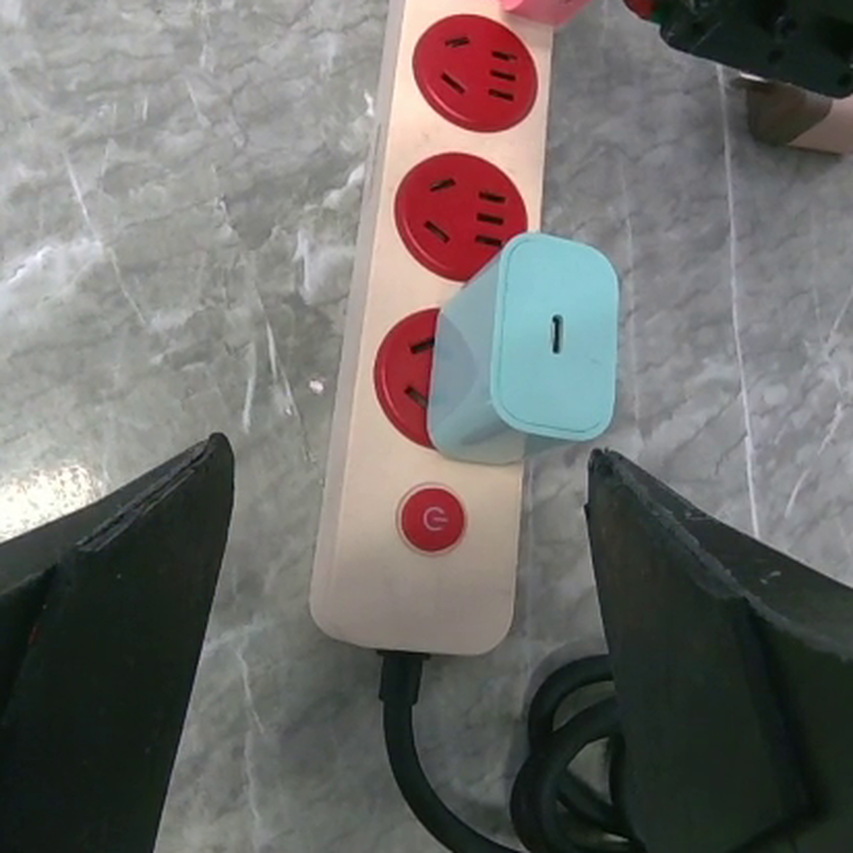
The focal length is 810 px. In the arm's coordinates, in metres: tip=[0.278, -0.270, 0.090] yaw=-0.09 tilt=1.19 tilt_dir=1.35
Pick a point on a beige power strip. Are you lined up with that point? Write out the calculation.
Beige power strip: pixel (363, 589)
Spot straight below the gripper: (351, 497)
Offset right in the image ≈ 0.004 m
Offset up in the image ≈ -0.022 m
Image right, in the arm's axes = (cos(yaw), sin(yaw)) = (cos(-0.09), sin(-0.09)) = (0.996, -0.090)
Image up, in the arm's axes = (-sin(yaw), cos(yaw)) = (0.090, 0.996)
Move = offset right × image right + offset up × image up = 0.004 × (0.996, -0.090) + (-0.022) × (0.090, 0.996) = (0.002, -0.022) m
Goal = tip + move = (0.278, -0.270) + (0.002, -0.022) = (0.280, -0.292) m
Distance to move = √(0.002² + (-0.022)²) = 0.022 m
Lined up (within 0.02 m)? 0.022 ≥ 0.02, so no
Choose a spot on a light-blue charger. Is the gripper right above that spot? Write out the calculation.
Light-blue charger: pixel (531, 344)
Spot straight below the gripper: (351, 497)
Offset right in the image ≈ 0.026 m
Offset up in the image ≈ 0.026 m
Image right, in the arm's axes = (cos(yaw), sin(yaw)) = (cos(-0.09), sin(-0.09)) = (0.996, -0.090)
Image up, in the arm's axes = (-sin(yaw), cos(yaw)) = (0.090, 0.996)
Move = offset right × image right + offset up × image up = 0.026 × (0.996, -0.090) + 0.026 × (0.090, 0.996) = (0.028, 0.024) m
Goal = tip + move = (0.278, -0.270) + (0.028, 0.024) = (0.306, -0.246) m
Distance to move = √(0.028² + 0.024²) = 0.037 m
Lined up (within 0.02 m)? 0.037 ≥ 0.02, so no
